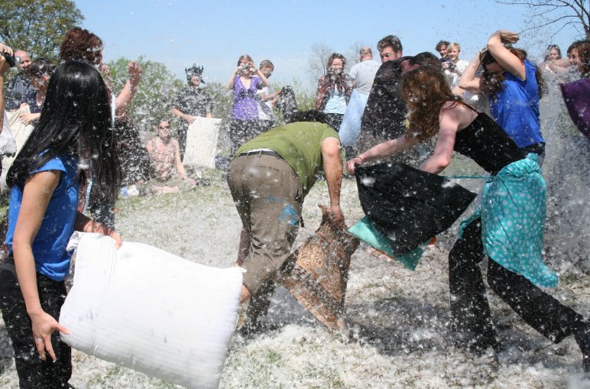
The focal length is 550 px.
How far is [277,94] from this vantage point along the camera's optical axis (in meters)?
9.27

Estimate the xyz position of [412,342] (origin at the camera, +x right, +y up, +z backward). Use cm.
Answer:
(73, -92, -344)

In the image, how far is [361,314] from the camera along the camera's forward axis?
3877 millimetres

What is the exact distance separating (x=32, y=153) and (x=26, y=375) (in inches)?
32.3

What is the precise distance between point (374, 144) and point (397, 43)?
3.93 feet

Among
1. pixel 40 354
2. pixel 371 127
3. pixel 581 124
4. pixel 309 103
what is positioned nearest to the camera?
pixel 40 354

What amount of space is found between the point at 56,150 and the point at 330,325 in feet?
6.77

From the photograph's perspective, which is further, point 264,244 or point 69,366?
point 264,244

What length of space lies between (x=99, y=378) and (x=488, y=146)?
2518 mm

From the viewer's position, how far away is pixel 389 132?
17.8 ft

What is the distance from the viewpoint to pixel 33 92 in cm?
705

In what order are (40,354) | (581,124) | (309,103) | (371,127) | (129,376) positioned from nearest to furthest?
1. (40,354)
2. (129,376)
3. (581,124)
4. (371,127)
5. (309,103)

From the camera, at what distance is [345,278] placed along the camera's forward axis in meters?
3.50

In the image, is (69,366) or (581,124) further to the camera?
(581,124)

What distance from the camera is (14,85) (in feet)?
24.7

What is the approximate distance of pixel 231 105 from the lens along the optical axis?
9273 mm

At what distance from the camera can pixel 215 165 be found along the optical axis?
9969mm

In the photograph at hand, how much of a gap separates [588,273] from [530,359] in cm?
160

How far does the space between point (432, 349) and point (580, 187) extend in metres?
2.48

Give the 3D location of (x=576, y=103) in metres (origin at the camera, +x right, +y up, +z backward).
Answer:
(2.10, 0.68, -4.11)

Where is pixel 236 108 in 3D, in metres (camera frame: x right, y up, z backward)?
(-0.94, 1.39, -8.90)

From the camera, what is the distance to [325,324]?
3.43 metres

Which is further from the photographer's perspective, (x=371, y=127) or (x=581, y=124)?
(x=371, y=127)
